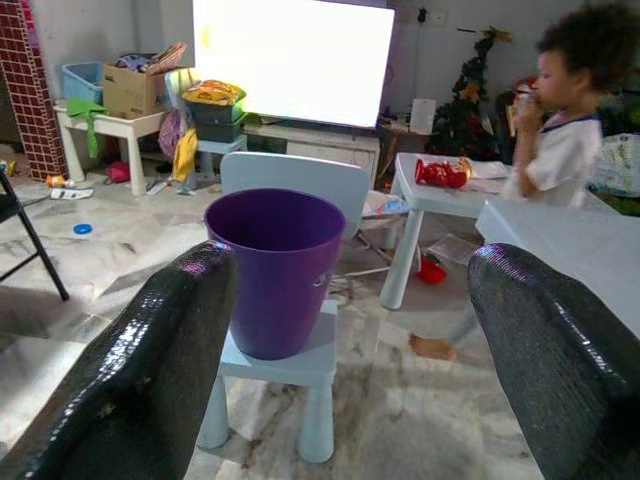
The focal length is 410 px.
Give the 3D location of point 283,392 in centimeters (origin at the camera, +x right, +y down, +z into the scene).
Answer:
(-9.5, 43.4, 109.7)

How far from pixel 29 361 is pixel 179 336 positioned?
1.35 meters

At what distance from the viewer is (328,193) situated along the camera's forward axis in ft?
3.13

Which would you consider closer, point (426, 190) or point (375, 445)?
point (375, 445)

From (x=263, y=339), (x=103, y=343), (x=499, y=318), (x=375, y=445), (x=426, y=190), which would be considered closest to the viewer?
(x=103, y=343)

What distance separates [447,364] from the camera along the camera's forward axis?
48.89 inches

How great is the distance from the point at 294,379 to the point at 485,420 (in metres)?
0.58

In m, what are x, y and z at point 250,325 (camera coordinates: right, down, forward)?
(-0.133, 0.182, 0.794)

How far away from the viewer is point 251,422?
1.01 meters

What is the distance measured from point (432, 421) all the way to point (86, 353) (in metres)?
1.16

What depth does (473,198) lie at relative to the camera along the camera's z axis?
4.240 ft

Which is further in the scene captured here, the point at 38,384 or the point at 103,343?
the point at 38,384

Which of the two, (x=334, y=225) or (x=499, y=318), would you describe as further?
(x=334, y=225)

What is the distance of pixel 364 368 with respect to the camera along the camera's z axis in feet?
3.93

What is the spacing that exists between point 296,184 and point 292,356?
1.270 feet

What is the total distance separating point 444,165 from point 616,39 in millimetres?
573

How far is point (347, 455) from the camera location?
95.4cm

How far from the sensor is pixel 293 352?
0.84 meters

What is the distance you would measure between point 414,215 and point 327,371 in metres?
0.63

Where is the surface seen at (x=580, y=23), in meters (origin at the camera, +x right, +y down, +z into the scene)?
(0.540, -0.430, 0.836)

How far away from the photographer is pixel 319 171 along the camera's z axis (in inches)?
37.10

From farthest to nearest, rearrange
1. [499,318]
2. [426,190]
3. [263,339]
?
[426,190] → [263,339] → [499,318]

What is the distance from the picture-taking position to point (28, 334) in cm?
120.0
